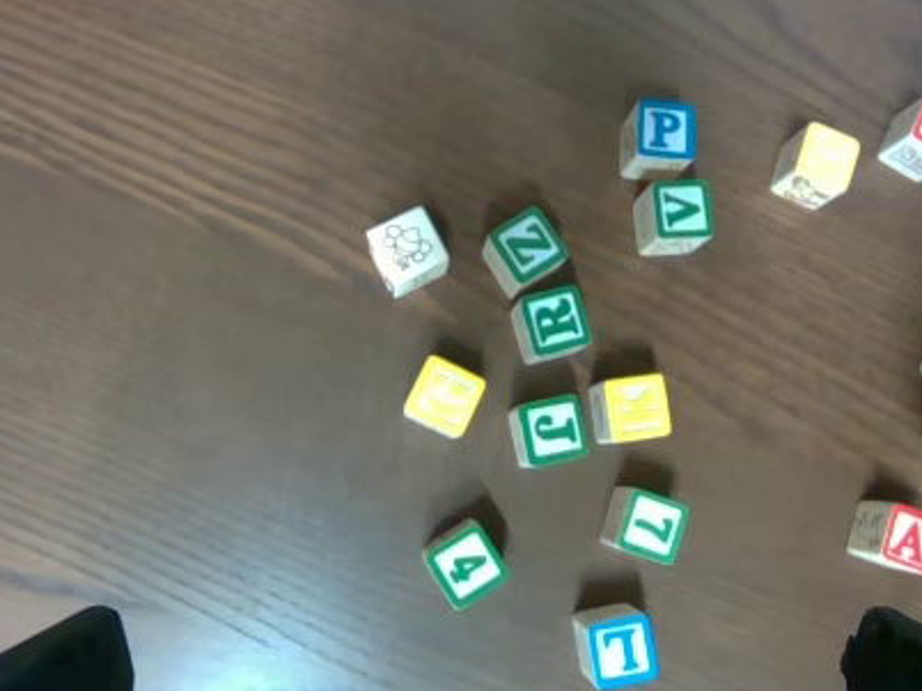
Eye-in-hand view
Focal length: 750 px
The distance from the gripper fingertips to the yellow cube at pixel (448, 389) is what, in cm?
25.8
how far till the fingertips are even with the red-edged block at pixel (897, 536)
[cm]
22.9
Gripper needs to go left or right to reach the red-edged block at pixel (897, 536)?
right
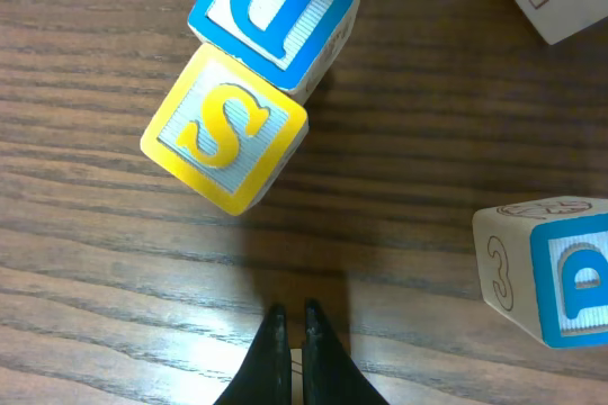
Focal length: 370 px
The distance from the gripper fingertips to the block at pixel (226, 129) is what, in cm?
5.4
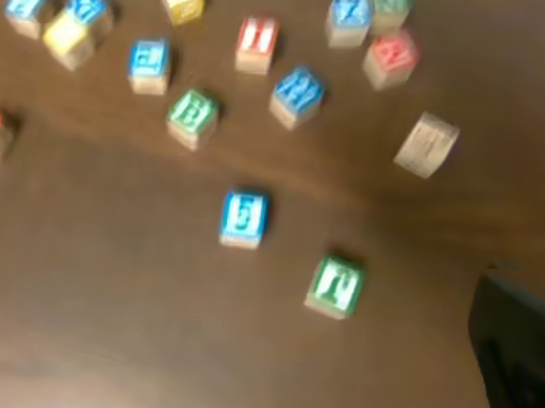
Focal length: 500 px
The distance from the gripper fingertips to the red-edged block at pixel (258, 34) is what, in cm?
36.1
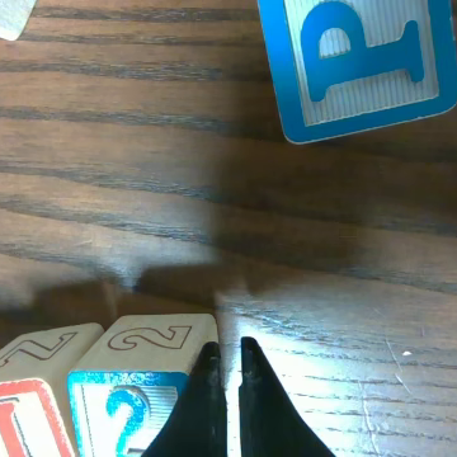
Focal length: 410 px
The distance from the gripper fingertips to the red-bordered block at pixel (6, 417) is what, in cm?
5.1
